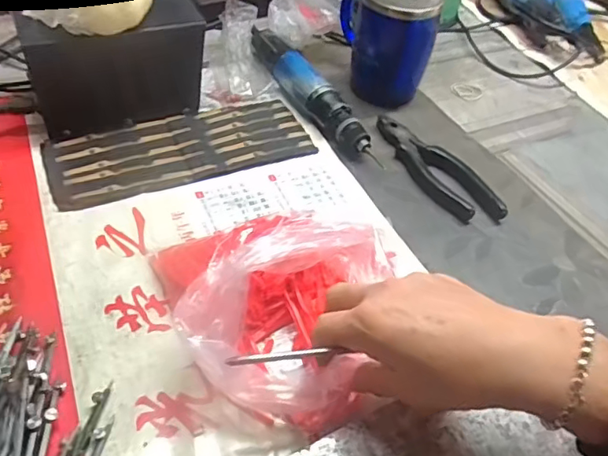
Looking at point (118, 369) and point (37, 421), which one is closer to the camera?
point (37, 421)

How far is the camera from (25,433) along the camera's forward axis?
313mm

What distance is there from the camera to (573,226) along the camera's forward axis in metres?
0.50

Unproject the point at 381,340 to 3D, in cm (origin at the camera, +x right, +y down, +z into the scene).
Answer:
(4.1, 5.9, 28.3)

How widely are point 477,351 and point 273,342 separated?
16.2cm

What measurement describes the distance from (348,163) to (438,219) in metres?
0.11

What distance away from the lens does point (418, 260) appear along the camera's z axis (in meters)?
0.45

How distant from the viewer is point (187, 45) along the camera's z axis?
0.51m

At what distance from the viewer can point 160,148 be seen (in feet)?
1.71

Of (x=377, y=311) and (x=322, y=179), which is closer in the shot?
(x=377, y=311)

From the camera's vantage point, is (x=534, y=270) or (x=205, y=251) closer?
(x=205, y=251)

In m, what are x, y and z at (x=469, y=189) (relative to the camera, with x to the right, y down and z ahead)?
(0.158, -0.036, 0.515)

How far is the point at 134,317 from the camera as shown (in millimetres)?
389

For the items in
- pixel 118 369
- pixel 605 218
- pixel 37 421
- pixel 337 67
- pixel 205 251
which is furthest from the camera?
pixel 337 67

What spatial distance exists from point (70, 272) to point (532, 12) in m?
0.69

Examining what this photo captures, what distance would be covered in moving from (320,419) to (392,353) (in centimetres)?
8.3

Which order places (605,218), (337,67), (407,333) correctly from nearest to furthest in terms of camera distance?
(407,333) < (605,218) < (337,67)

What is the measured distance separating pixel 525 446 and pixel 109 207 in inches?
14.28

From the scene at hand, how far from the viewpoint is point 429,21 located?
564 millimetres

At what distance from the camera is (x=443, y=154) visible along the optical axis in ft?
1.75

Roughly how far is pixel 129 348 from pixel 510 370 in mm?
248

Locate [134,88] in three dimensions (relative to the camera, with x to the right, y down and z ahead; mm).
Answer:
(-164, -135, 523)

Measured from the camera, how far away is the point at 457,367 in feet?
0.88
